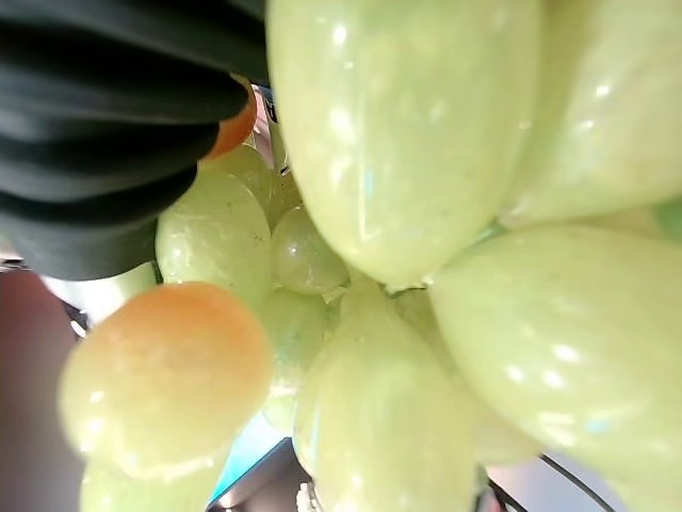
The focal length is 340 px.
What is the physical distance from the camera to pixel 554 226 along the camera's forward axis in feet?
0.201

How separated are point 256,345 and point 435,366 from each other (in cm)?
3.6

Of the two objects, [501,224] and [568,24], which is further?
[501,224]

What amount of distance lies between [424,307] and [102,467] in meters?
0.085

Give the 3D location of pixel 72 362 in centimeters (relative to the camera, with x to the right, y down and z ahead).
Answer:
(-5.0, 1.8, 6.6)

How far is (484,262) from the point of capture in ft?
0.188

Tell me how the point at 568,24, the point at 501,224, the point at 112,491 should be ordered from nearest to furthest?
the point at 568,24, the point at 501,224, the point at 112,491

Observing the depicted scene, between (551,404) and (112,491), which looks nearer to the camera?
(551,404)

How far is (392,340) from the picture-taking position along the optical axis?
0.217 feet

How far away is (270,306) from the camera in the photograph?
87mm

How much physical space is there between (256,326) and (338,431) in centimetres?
2.7

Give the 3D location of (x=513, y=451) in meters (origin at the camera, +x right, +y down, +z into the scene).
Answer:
(0.039, 0.037, 0.070)

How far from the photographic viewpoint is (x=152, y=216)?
66 millimetres

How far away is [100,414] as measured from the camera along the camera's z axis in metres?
0.061

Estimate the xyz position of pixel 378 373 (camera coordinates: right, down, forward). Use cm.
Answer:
(1.0, 1.9, 6.3)

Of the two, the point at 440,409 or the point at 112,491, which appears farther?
the point at 112,491

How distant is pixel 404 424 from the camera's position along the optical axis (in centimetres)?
5.9

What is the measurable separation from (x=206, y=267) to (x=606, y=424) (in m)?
0.073

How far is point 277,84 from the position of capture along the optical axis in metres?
0.054

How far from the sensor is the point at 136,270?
0.251ft

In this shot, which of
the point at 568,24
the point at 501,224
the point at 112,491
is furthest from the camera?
the point at 112,491

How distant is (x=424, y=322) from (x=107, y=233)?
64 millimetres
